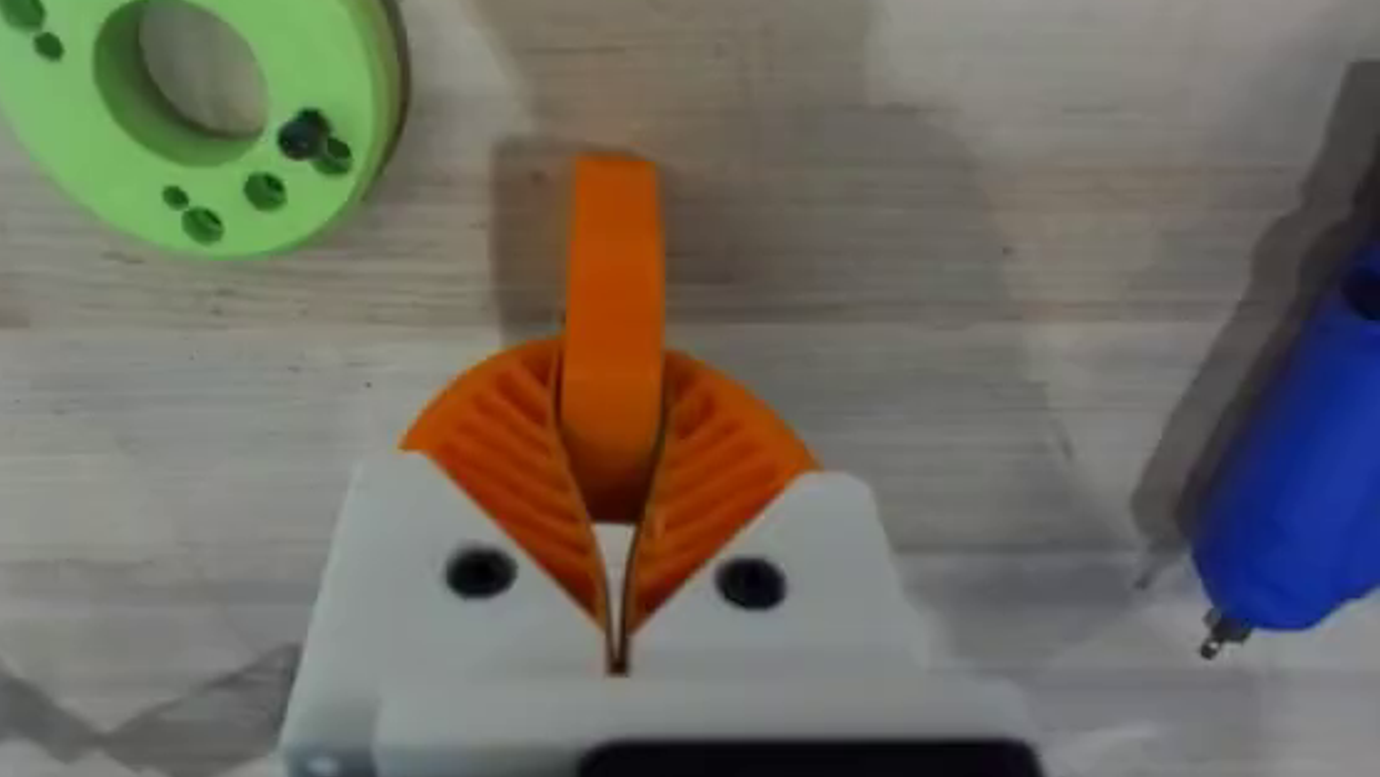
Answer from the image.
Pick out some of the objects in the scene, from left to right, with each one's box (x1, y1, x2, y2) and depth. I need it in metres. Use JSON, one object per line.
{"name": "black screw", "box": [278, 109, 330, 161], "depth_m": 0.195}
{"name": "blue electric screwdriver", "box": [1194, 243, 1380, 658], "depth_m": 0.239}
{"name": "black screw", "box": [1199, 608, 1253, 660], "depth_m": 0.275}

